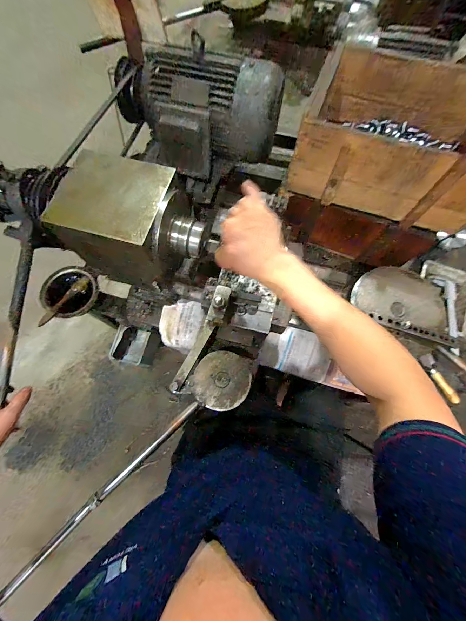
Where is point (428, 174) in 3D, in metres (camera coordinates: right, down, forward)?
(0.329, -0.228, 0.432)

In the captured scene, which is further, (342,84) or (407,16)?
(407,16)

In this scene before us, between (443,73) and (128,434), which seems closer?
(443,73)

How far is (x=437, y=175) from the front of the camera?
0.429 meters

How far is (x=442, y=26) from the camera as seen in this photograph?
0.799 metres

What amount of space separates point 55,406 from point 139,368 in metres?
0.442

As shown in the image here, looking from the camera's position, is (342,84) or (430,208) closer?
(430,208)

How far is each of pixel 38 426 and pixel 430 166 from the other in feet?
5.602

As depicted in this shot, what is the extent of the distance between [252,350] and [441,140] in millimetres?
621

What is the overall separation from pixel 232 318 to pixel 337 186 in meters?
0.340

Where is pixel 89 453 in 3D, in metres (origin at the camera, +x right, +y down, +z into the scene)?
(-0.685, 0.685, 1.229)

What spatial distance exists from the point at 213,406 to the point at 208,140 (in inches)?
23.34

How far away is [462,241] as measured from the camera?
2.063 feet

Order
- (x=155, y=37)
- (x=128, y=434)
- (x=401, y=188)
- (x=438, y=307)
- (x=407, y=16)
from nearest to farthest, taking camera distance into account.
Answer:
(x=401, y=188) < (x=438, y=307) < (x=155, y=37) < (x=407, y=16) < (x=128, y=434)

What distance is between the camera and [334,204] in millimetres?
545

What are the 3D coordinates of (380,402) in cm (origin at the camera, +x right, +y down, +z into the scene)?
(16.7, 10.4, 29.0)

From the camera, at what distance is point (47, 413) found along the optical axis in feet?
4.147

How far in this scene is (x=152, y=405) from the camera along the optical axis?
4.330ft

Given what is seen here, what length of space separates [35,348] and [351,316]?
1530 mm

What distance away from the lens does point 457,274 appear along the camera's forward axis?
65.3 cm

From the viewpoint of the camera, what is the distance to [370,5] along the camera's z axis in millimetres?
897

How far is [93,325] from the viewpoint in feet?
5.097

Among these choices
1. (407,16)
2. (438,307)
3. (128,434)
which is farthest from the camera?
(128,434)
